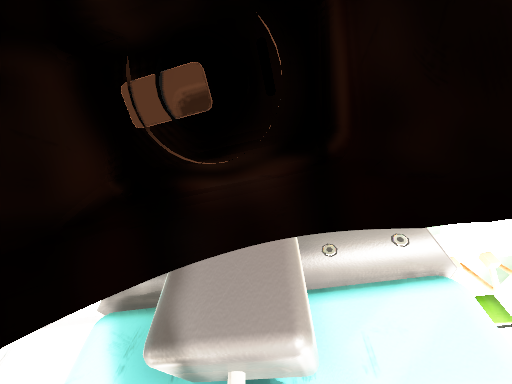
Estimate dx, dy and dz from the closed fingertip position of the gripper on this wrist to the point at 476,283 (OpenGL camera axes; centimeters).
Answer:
(40.1, -19.0, -23.5)

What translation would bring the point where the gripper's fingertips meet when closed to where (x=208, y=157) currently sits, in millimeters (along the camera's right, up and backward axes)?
(-18, -12, 96)

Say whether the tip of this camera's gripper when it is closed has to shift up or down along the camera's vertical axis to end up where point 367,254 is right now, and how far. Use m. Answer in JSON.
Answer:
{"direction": "down", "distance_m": 0.040}

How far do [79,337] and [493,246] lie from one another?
3426mm

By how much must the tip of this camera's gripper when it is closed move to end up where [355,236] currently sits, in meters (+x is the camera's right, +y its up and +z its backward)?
(0.028, -0.036, 0.089)

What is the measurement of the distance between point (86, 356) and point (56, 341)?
141.15 inches

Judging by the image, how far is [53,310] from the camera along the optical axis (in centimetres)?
1.5

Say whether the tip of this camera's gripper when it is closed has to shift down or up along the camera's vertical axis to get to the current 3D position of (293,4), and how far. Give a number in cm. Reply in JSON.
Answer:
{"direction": "up", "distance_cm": 2.1}

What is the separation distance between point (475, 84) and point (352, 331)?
5.3cm

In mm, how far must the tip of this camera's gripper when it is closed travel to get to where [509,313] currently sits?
577

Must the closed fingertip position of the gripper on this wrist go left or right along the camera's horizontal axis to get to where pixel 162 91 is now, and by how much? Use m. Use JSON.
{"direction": "left", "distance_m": 0.029}

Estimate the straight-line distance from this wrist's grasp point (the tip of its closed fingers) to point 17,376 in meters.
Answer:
3.752

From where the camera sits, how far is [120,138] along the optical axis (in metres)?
0.062

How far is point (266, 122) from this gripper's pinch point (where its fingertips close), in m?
0.100

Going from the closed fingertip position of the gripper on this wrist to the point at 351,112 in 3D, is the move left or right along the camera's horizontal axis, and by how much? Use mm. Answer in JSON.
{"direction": "right", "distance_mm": 17}

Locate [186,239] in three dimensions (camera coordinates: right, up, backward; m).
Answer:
(-0.008, -0.006, -0.025)

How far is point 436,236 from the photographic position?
0.978 ft

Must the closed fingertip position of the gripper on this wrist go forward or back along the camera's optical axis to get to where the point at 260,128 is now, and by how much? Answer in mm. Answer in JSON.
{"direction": "back", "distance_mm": 99}

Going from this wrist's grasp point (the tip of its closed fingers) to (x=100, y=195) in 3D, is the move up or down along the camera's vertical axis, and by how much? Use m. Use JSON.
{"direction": "down", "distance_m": 0.023}

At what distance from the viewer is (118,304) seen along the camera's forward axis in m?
0.072
